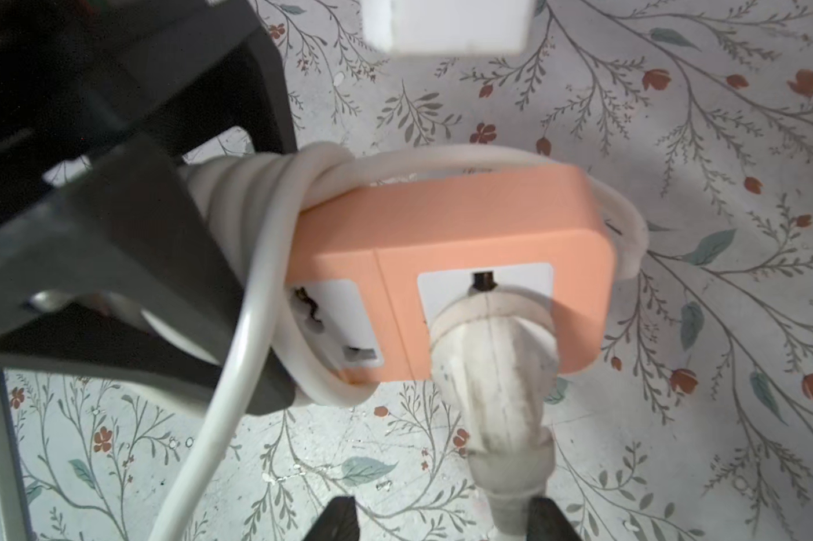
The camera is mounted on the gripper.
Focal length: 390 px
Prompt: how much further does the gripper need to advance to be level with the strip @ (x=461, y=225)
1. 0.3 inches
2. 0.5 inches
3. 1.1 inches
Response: 3. 1.1 inches

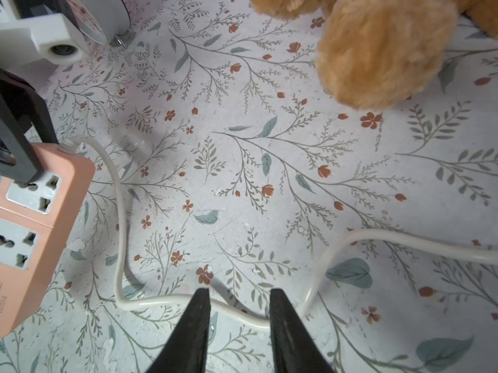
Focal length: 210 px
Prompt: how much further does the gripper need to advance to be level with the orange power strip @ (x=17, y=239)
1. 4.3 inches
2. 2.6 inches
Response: 2. 2.6 inches

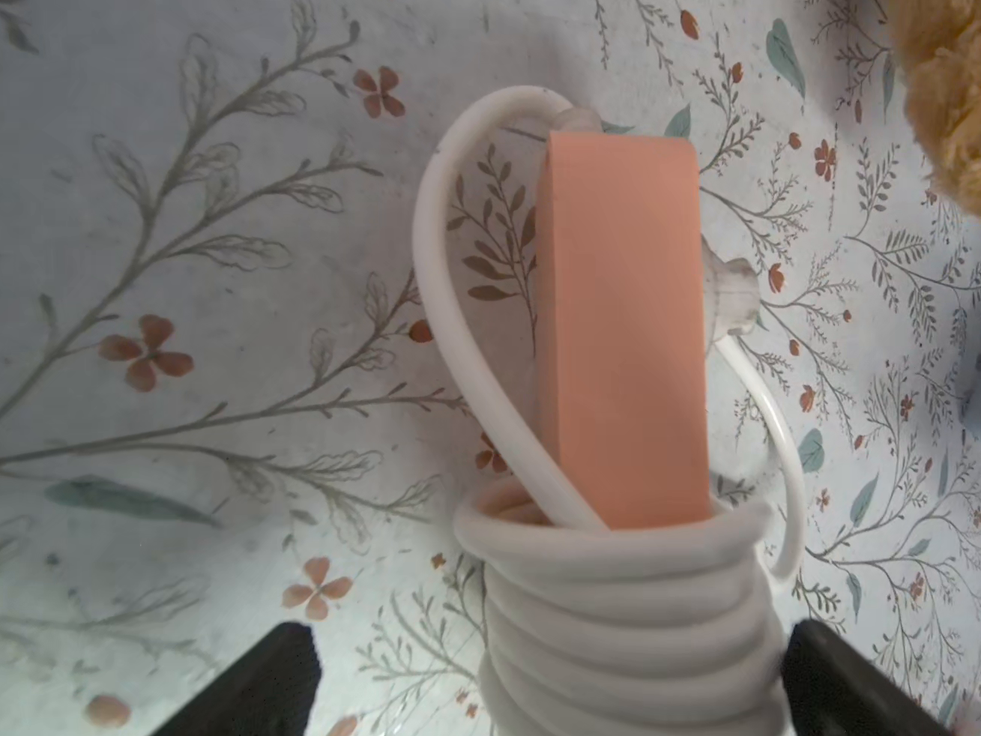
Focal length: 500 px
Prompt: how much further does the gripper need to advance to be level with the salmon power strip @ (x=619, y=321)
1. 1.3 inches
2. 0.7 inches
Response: 1. 1.3 inches

